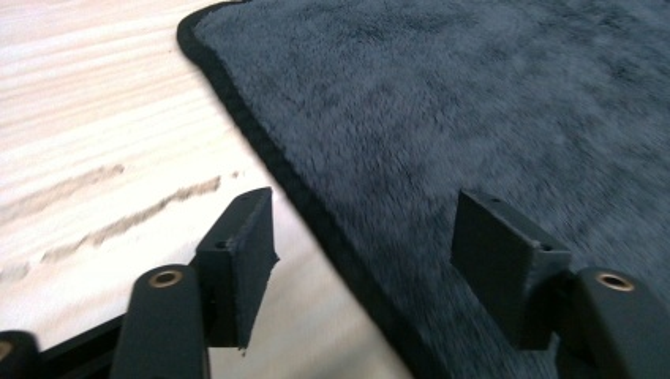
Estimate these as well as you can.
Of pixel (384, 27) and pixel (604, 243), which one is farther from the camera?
Pixel (384, 27), it's more distant.
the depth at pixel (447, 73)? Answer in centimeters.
Roughly 18.0 centimetres.
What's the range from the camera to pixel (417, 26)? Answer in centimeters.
It's about 19.8 centimetres away.
